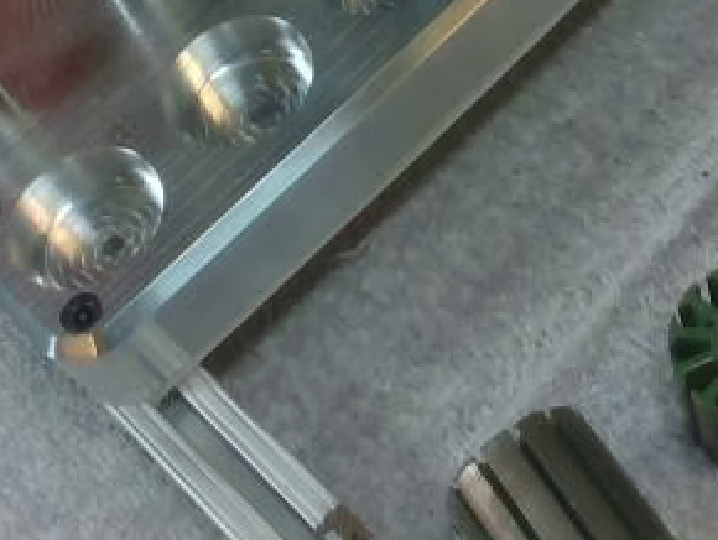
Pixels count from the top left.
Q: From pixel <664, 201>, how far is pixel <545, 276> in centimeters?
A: ~3.9 cm
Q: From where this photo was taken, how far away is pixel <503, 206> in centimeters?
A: I'd estimate 42.5 cm.
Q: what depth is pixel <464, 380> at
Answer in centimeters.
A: That's 40.4 cm.
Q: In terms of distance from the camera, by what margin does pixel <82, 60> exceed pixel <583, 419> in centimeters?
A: About 5.8 cm further away.
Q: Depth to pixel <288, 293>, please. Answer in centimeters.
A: The depth is 43.2 cm.
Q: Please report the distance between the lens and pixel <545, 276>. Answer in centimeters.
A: Depth: 41.1 cm.
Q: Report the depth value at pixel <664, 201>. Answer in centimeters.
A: Roughly 41.1 cm from the viewpoint.
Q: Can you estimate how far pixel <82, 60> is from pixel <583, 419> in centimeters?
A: Somewhere around 16.8 cm.
